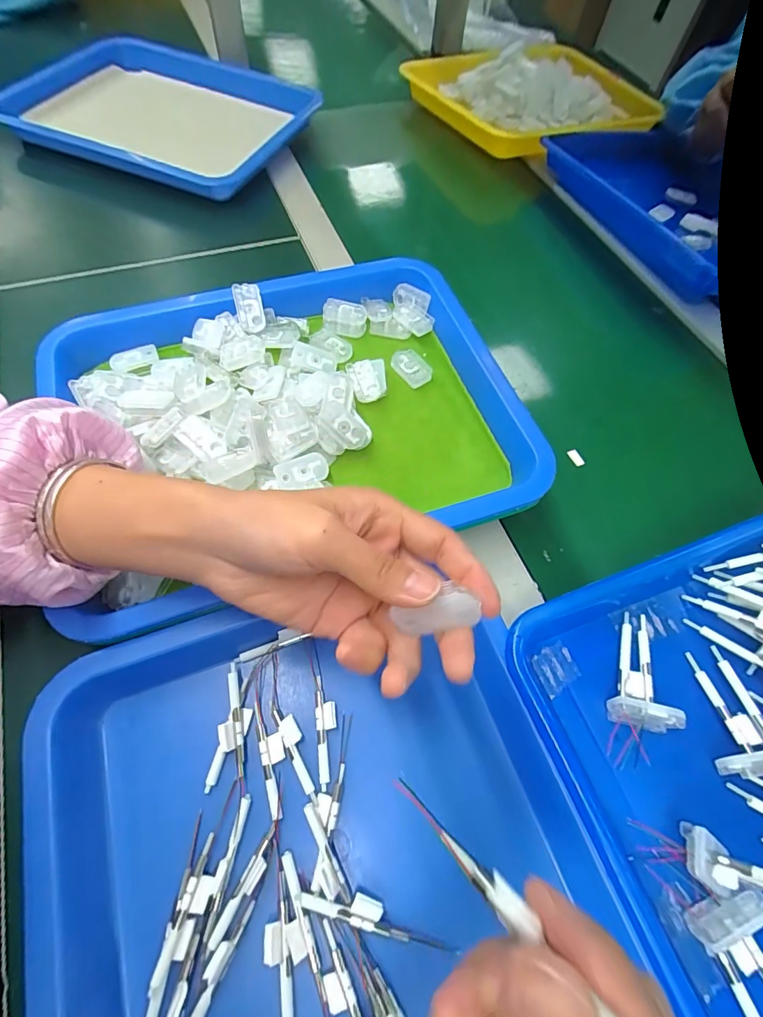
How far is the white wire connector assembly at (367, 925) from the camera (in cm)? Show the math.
Endpoints: (299, 898), (455, 953)
Real size ~ 8.1 cm
Size in the image = sqrt((455 - 299)**2 + (953 - 898)**2) = 165 px
Focal length ~ 430 px
Distance = focal length * real size / size in the image = 430 * 8.1 / 165 = 21.1 cm
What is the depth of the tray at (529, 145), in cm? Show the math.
Endpoints: (400, 67), (661, 115)
Real size ~ 39.2 cm
Size in the image = sqrt((661 - 400)**2 + (115 - 67)**2) = 265 px
Distance = focal length * real size / size in the image = 430 * 39.2 / 265 = 63.6 cm
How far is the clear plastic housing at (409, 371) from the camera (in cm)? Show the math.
Endpoints: (396, 351), (427, 383)
Real size ~ 3.8 cm
Size in the image = sqrt((427 - 396)**2 + (383 - 351)**2) = 45 px
Distance = focal length * real size / size in the image = 430 * 3.8 / 45 = 36.3 cm
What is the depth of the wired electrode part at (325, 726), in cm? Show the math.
Endpoints: (314, 642), (324, 793)
Real size ~ 9.0 cm
Size in the image = sqrt((324 - 314)**2 + (793 - 642)**2) = 151 px
Distance = focal length * real size / size in the image = 430 * 9.0 / 151 = 25.6 cm
